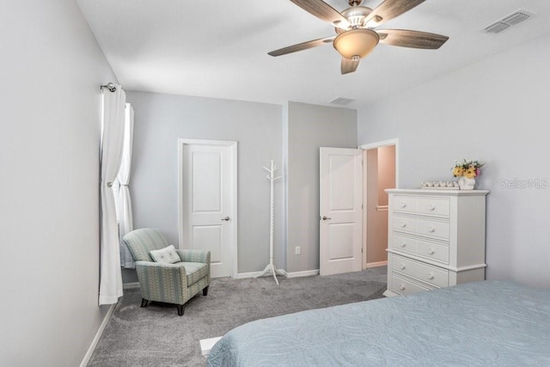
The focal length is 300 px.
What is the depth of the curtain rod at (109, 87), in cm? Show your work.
Endpoints: (100, 85), (116, 89)
Physical size ≈ 15.7 cm
Size in the image = √((116 - 100)² + (89 - 85)²) = 16 px
Depth = focal length · physical size / size in the image = 300 · 15.7 / 16 = 294.4 cm
